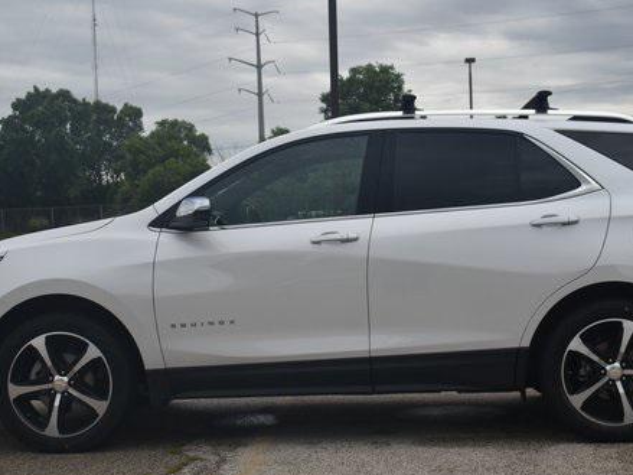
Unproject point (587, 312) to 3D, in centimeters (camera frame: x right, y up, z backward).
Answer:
(145, -40, -591)

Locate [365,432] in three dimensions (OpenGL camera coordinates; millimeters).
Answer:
(289, -1146, -6533)

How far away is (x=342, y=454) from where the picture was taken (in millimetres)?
5931

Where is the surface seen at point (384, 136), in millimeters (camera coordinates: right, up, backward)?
(387, 576, -6347)

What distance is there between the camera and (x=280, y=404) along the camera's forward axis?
770 cm

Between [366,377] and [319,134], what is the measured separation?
4.67 feet

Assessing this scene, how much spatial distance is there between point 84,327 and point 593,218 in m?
2.84

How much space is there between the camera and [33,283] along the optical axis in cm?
616

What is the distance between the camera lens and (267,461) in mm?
5808

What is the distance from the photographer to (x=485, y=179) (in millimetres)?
6197

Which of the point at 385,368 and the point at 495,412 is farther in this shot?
the point at 495,412

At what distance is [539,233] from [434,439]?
1.31 metres

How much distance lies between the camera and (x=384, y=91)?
262 ft

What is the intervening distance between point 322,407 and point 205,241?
6.09 ft

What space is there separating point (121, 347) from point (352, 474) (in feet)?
5.07

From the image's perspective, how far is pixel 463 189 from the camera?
6.18m

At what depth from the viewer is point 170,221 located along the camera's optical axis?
20.4 ft

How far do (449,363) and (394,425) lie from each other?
914 millimetres

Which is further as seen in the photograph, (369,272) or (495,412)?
(495,412)

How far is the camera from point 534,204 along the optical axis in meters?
6.08
